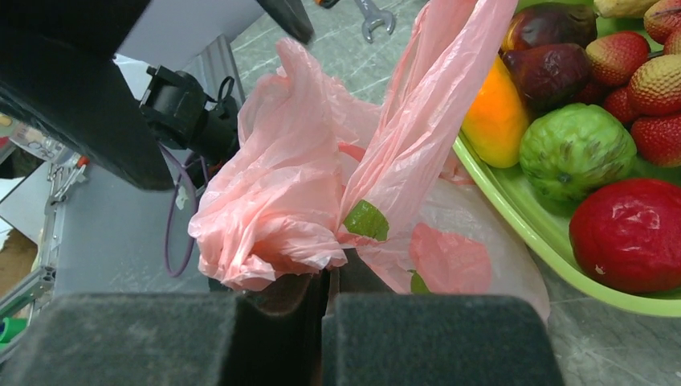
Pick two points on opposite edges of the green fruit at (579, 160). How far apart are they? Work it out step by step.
Physical span ~ 6.2 cm
Opposite edges: (555, 111), (594, 189)
Span in the image = sqrt((594 - 555)**2 + (189 - 111)**2) = 87 px
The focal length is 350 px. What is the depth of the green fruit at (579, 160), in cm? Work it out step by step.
Distance from the camera = focal length * physical span / span in the image = 350 * 6.2 / 87 = 24.9 cm
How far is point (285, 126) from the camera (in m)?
0.142
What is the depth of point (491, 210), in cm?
28.3
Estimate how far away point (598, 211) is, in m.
0.223
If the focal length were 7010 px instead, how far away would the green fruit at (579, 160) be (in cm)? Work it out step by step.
Distance from the camera = focal length * physical span / span in the image = 7010 * 6.2 / 87 = 499.6 cm
